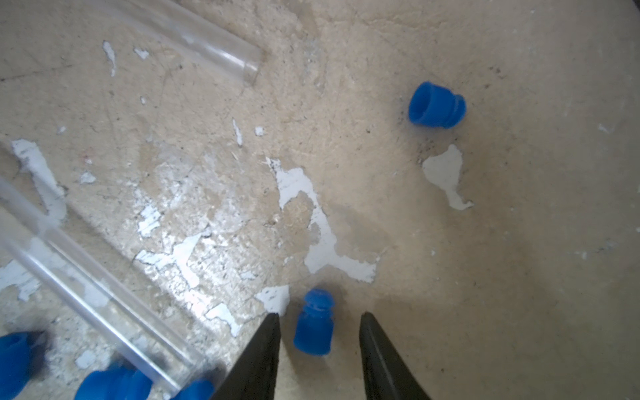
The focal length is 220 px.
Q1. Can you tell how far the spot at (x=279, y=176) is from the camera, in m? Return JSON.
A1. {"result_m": 0.101}

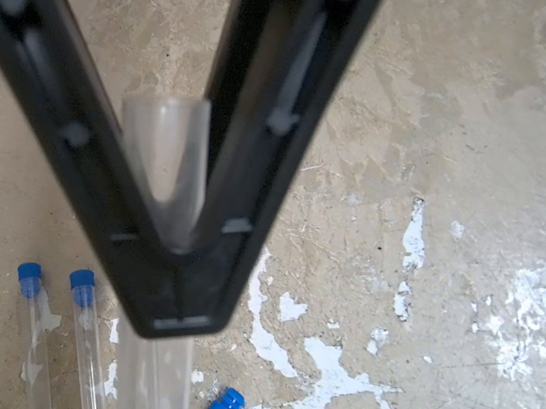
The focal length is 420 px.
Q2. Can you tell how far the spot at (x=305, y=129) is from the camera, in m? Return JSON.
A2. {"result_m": 0.059}

